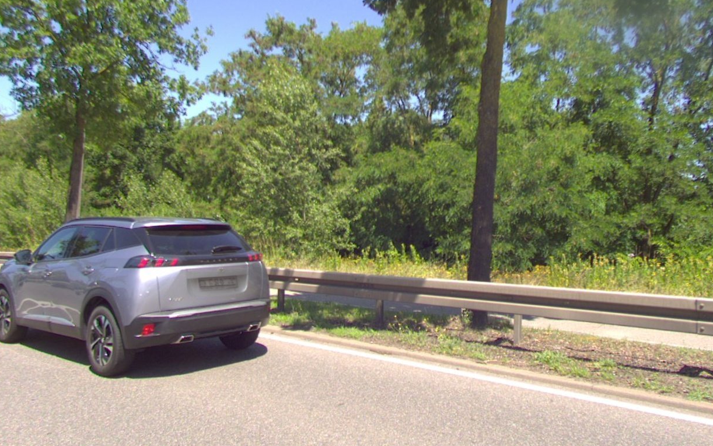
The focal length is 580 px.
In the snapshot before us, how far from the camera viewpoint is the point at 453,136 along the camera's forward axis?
771 inches

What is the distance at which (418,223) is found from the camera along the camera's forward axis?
2687cm

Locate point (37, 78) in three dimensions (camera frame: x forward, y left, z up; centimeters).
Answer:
(1469, 800, 352)

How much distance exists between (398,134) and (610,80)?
9939 millimetres

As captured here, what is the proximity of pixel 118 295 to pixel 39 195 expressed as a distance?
2836cm

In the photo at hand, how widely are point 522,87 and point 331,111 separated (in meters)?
9.80

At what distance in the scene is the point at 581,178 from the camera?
15.3m

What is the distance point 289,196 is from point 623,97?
11.5 m

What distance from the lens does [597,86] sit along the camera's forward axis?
17.5 m

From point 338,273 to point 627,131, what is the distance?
578 inches

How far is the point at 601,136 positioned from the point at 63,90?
14.9m

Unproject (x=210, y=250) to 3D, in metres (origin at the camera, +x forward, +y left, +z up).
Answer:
(4.82, 1.20, -0.22)

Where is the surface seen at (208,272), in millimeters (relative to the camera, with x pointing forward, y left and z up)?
(4622, 1170, -378)

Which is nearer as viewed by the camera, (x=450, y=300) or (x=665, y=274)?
(x=450, y=300)

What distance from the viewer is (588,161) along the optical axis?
16889mm

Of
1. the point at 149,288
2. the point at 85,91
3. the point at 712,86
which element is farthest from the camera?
the point at 712,86

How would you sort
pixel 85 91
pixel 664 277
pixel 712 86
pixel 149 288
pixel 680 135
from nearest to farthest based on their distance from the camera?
pixel 149 288, pixel 664 277, pixel 85 91, pixel 680 135, pixel 712 86

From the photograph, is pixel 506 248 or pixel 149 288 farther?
pixel 506 248

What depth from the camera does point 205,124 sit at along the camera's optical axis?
3301 centimetres

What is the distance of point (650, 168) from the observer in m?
17.6

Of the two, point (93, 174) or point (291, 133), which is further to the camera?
point (93, 174)

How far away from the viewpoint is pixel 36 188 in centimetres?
3481

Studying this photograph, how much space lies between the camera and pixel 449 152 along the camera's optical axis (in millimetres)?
16554
